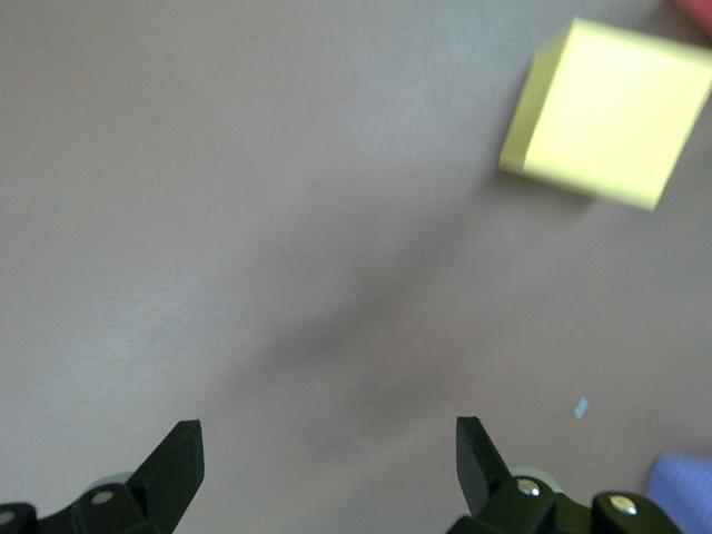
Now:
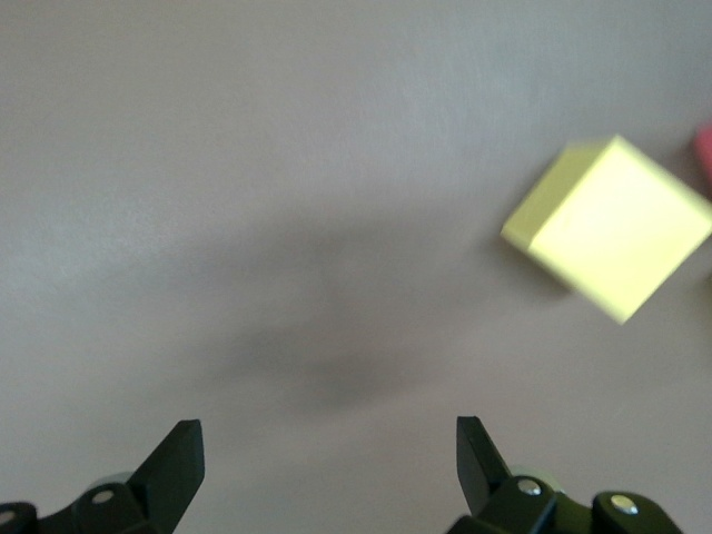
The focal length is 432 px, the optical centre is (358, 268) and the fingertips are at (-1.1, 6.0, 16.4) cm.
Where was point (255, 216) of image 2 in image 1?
[259, 235]
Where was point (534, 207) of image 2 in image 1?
[520, 125]
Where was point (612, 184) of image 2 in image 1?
[586, 69]
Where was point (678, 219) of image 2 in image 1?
[672, 77]
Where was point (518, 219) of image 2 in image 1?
[510, 144]
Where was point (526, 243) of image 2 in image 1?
[521, 163]
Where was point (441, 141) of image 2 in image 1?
[407, 98]
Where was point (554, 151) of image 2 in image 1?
[525, 63]
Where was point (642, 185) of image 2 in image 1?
[618, 58]
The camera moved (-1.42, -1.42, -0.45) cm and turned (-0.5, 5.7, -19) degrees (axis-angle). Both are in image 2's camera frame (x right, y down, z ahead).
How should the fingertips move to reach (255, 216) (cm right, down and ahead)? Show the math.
Same point in image 1: (259, 235)
Lens distortion: small
Without the rotation = (259, 235) rotated by (0.5, -5.7, 19) degrees = (231, 192)
Disparity in x = 231 - 255 = -24 px
Pixels from centre = 231 - 358 = -127 px
Depth = (focal length * move right - pixels from centre * move ahead) / disparity = (432 * (-1.42) - (-127) * (-0.45)) / (-24) = (-613.44 - 57.15) / (-24) = -670.59 / (-24) = 27.9 cm
Right of the camera = (x - centre x) * depth / focal length = (255 - 358) * 27.9 / 432 = -6.7 cm
Down from the camera = (y - centre y) * depth / focal length = (216 - 268) * 27.9 / 432 = -3.4 cm
Offset = (right, down, depth) - fingertips = (-6.7, -3.4, 27.9) - (-1.1, 6.0, 16.4) = (-5.6, -9.4, 11.5) cm
Between the fingers? no
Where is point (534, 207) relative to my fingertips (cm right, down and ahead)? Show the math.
Same point in image 1: (520, 125)
Lens distortion: small
Without the rotation = (520, 125) rotated by (0.5, -5.7, 19) degrees = (510, 178)
Disparity in y = 178 - 207 = -29 px
Pixels from centre = 178 - 268 = -90 px
Depth = (focal length * move down - pixels from centre * move ahead) / disparity = (432 * (-1.42) - (-90) * (-0.45)) / (-29) = (-613.44 - 40.5) / (-29) = -653.94 / (-29) = 22.5 cm
Right of the camera = (x - centre x) * depth / focal length = (534 - 358) * 22.5 / 432 = 9.2 cm
Down from the camera = (y - centre y) * depth / focal length = (207 - 268) * 22.5 / 432 = -3.2 cm
Offset = (right, down, depth) - fingertips = (9.2, -3.2, 22.5) - (-1.1, 6.0, 16.4) = (10.3, -9.2, 6.1) cm
Between the fingers? no
